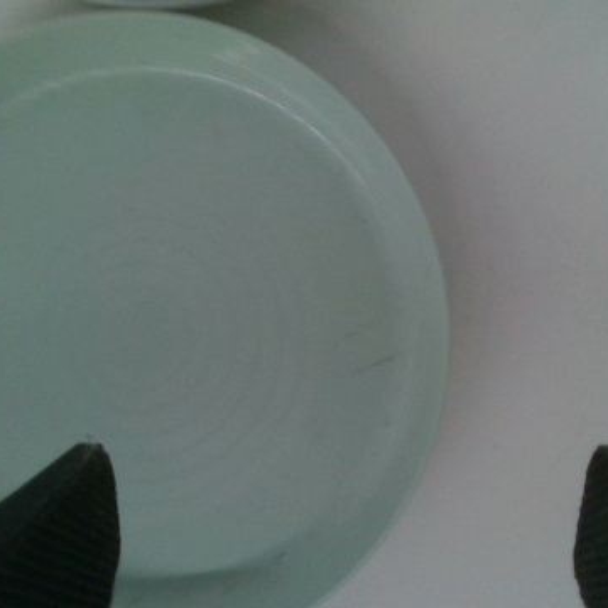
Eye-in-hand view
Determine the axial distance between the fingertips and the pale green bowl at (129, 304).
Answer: 121 mm or so.
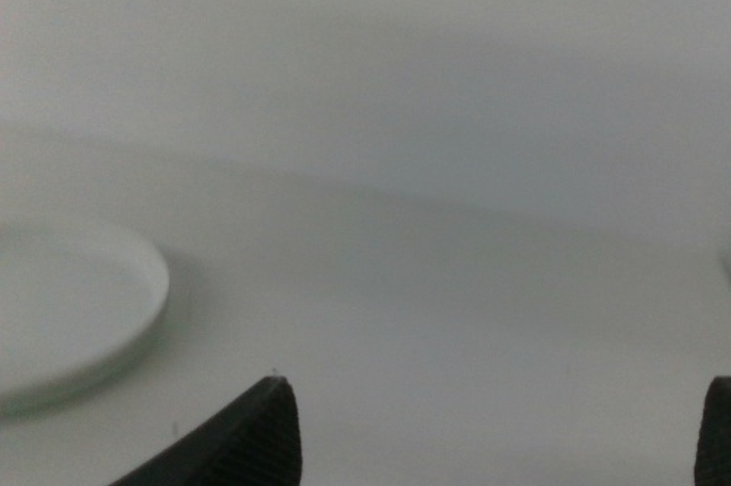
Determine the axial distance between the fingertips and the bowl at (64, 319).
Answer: 260 mm or so.
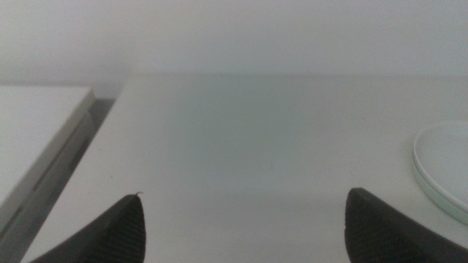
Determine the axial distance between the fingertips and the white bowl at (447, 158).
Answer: 293 mm or so.
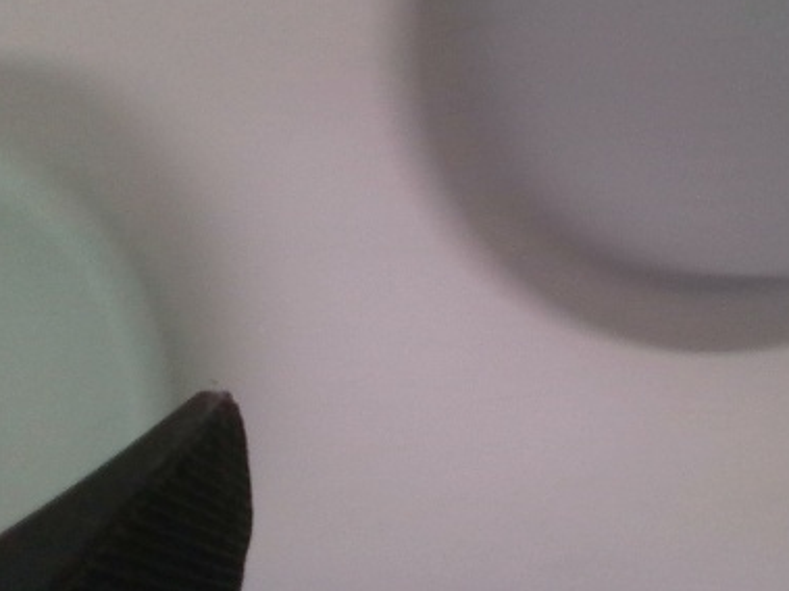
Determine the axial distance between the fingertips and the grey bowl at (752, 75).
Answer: 170 mm or so.
